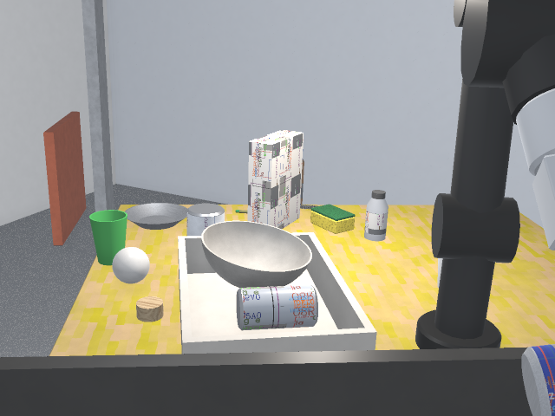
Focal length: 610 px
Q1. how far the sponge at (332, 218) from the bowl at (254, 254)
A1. 0.328 m

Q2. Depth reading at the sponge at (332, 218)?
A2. 1.379 m

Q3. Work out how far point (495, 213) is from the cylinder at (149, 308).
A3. 0.541 m

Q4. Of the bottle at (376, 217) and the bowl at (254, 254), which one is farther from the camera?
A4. the bottle

